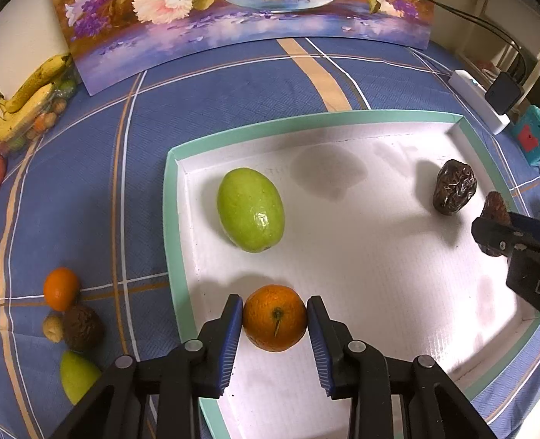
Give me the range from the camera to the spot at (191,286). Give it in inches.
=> 5.4 in or so.
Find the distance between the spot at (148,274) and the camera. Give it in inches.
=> The spot at (148,274) sits about 5.8 in away.
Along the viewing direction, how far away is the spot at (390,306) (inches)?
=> 5.3 in, roughly.
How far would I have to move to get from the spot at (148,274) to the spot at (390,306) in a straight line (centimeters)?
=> It's about 16.8 cm.
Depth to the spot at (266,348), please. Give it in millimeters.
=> The camera is 106 mm from the spot at (266,348).
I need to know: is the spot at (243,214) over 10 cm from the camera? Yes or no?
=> yes
